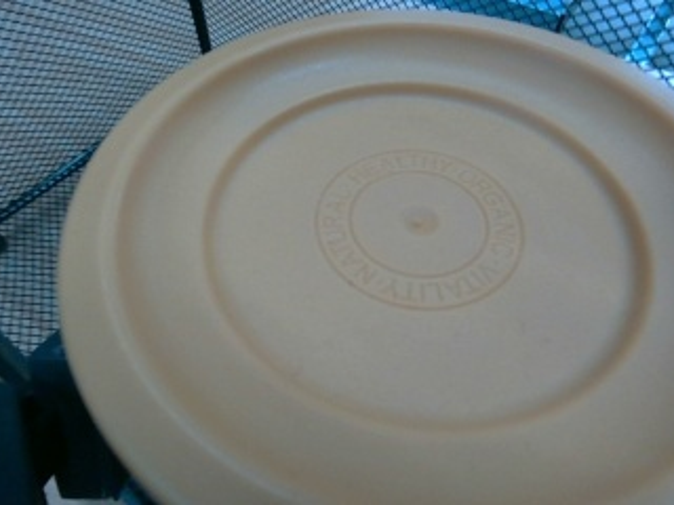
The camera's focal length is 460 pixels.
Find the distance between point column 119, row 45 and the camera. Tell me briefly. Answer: Looks like 12 inches.
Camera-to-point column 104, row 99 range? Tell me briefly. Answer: Its depth is about 11 inches.
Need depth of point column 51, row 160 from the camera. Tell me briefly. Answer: About 10 inches from the camera.
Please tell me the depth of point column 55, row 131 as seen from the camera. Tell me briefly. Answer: I'd estimate 10 inches.
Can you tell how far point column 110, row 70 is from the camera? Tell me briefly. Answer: Roughly 12 inches from the viewpoint.
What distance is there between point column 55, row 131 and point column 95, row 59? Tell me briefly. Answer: They're about 3 inches apart.
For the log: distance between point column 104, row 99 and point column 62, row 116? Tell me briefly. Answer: approx 1 inch
